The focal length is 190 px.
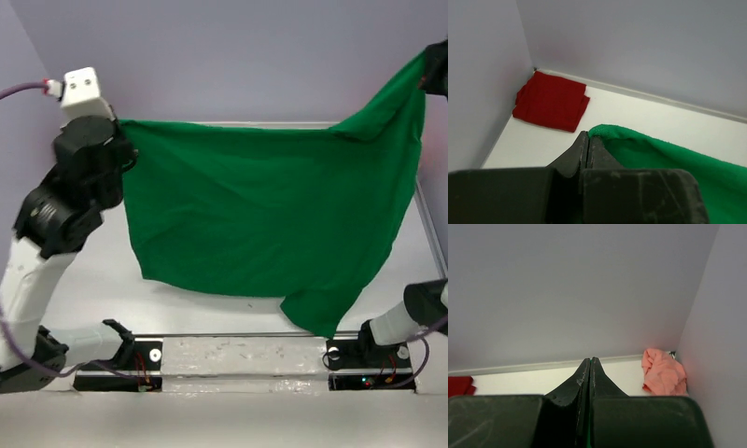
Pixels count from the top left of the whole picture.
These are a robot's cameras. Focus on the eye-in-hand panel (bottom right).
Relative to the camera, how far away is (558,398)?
72 mm

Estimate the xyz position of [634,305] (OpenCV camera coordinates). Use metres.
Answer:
(0.124, -0.109, 0.643)

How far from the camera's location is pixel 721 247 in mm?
490

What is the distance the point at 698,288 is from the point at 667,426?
66.7 cm

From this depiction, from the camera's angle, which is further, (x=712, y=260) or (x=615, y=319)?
(x=615, y=319)

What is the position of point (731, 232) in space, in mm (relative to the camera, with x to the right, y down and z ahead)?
(326, -257, 447)

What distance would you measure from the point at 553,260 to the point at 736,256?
47.1 centimetres

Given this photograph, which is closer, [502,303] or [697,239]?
[697,239]

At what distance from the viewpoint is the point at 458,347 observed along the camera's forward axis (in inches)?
31.16

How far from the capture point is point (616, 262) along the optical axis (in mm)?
530

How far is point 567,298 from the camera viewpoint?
2.035 ft

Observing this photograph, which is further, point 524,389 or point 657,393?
point 524,389

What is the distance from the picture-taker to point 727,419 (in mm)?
523

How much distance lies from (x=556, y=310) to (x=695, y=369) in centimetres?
56.9

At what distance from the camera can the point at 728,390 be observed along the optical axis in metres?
0.51

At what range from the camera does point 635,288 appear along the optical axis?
0.59 m

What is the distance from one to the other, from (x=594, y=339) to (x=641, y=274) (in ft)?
1.05
